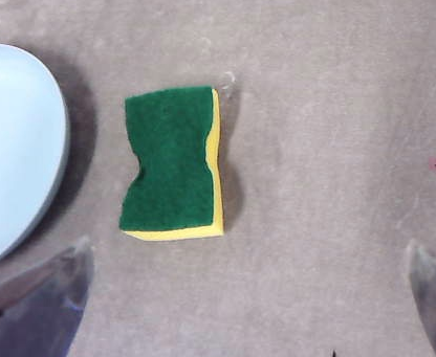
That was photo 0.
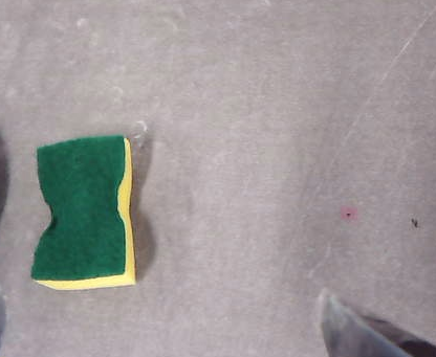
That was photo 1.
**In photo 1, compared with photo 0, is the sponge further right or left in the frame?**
left

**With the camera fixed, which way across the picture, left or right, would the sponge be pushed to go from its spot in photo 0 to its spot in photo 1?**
left

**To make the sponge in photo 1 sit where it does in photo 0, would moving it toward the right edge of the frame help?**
yes

